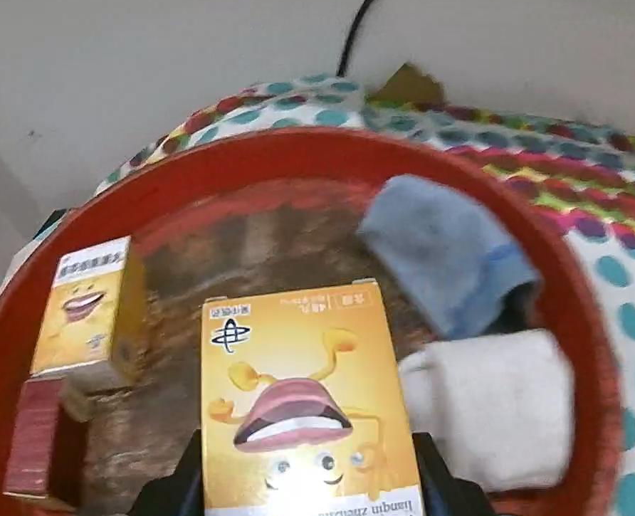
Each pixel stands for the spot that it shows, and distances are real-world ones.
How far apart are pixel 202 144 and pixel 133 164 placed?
0.23 meters

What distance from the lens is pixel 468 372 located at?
0.464 ft

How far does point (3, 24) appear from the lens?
14.93 inches

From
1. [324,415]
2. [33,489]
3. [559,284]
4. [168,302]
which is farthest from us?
[168,302]

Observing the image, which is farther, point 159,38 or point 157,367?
point 159,38

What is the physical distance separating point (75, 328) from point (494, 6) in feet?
1.22

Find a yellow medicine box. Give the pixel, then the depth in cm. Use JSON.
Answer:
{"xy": [308, 437], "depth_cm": 9.4}

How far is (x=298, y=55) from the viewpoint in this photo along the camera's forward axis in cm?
37.3

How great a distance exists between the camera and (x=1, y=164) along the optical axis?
22.71 inches

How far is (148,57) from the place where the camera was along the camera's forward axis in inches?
15.86

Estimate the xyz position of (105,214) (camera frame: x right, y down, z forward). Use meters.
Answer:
(-0.142, -0.033, 0.270)

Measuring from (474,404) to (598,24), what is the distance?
1.085 ft

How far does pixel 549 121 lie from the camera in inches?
13.26

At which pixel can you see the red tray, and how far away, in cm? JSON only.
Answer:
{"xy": [600, 344], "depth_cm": 15.1}

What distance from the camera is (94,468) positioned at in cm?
17.5

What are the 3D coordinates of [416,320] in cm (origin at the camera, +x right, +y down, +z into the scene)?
(5.0, 3.1, 21.4)

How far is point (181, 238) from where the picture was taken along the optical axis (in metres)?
0.28

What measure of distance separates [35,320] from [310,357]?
0.21 metres
